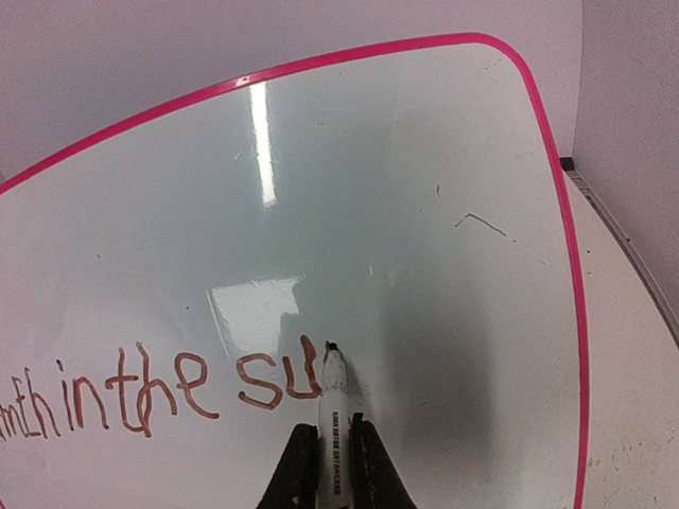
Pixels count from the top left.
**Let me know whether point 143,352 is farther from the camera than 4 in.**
yes

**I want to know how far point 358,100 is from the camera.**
14.1 cm

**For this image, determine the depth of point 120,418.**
15.4 cm

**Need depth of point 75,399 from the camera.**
15.5 cm

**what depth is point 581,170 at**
47.9 cm

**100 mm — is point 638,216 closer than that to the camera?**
no

